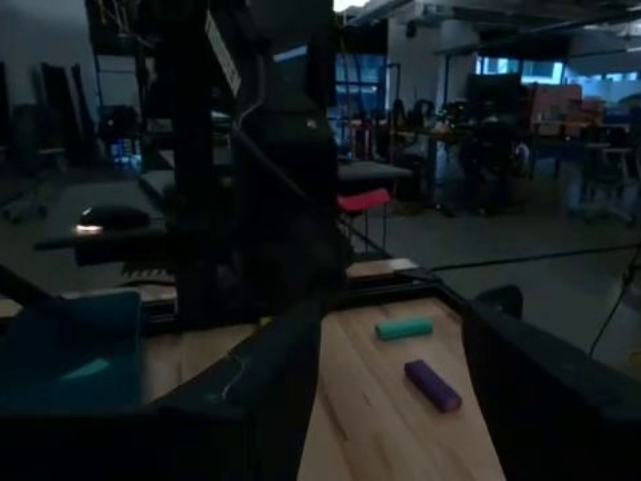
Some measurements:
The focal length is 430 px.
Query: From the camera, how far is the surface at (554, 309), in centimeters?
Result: It's about 237.1 cm away.
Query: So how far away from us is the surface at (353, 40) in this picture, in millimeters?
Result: That's 5167 mm.
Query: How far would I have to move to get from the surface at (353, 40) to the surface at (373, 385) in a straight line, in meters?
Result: The distance is about 5.351 m.
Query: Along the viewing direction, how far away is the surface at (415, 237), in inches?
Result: It's roughly 145.3 in from the lens.
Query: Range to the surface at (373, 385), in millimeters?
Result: I'd say 472 mm.
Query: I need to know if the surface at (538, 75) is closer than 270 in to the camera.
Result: Yep.
